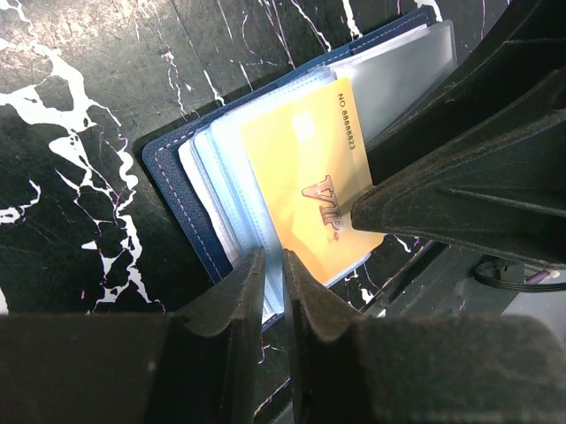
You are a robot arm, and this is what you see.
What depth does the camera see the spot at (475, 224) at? 0.137 m
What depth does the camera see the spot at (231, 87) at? 0.135 m
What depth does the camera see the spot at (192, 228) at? 0.137 m
